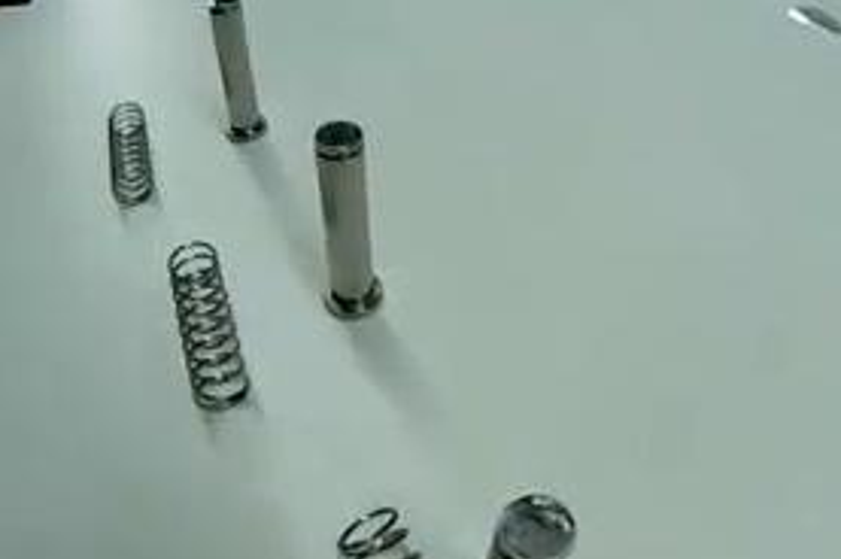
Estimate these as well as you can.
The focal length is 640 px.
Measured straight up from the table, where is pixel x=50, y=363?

0.0 cm

